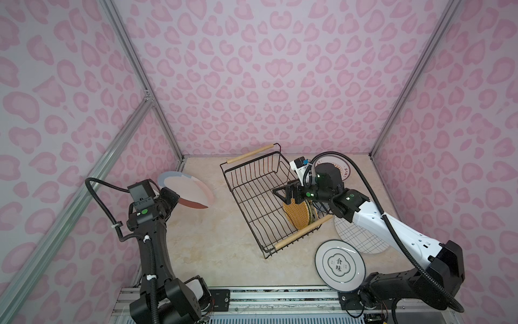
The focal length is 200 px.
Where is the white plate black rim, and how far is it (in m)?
(339, 264), 0.825 m
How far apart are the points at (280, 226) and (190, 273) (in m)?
0.42
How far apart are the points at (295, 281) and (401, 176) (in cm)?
74.3
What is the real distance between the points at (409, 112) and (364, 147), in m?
0.32
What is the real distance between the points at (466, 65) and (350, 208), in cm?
67.8
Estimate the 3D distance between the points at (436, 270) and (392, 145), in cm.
84.7
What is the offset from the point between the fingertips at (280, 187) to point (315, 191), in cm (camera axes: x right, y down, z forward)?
10.2, 0.7, -10.2
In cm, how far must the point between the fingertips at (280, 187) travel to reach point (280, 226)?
24.9
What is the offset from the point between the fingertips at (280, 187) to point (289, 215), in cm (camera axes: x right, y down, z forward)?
5.7, 14.5, 20.2
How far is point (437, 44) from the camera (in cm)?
77.7
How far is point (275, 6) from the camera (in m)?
0.73
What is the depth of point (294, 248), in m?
0.87
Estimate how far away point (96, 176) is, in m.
0.63
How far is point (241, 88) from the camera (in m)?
0.95
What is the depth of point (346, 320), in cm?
71.2
